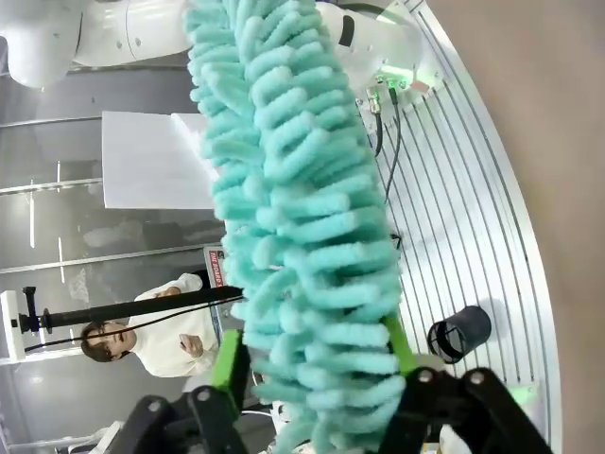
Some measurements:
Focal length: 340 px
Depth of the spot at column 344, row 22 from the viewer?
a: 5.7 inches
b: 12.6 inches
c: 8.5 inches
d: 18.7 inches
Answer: b
